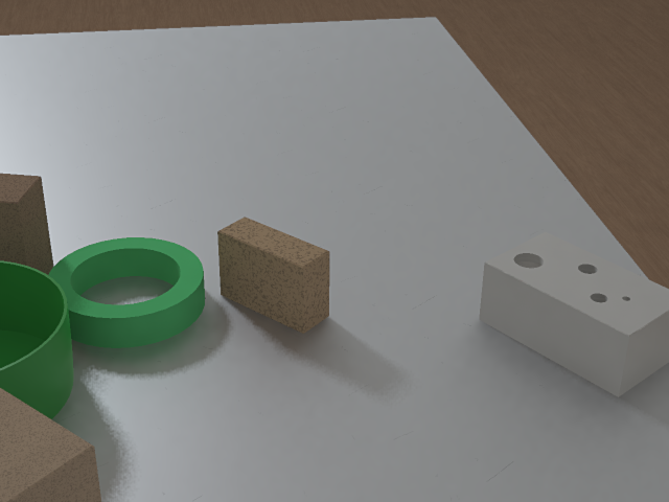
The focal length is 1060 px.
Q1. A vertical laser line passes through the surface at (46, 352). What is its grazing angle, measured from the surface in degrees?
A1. Roughly 0 deg.

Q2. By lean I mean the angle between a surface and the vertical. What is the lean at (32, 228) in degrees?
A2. Roughly 0 deg.

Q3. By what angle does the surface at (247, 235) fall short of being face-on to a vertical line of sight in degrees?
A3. Roughly 1 deg.

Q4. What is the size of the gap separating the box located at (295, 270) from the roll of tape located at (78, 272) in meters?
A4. Roughly 0.01 m.

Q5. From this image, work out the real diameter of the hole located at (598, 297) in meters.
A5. Roughly 0.01 m.

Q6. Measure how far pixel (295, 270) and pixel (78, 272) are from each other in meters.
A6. Roughly 0.16 m.

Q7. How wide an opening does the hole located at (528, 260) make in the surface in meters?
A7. Roughly 0.02 m.

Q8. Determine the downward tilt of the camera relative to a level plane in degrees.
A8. Roughly 30 deg.

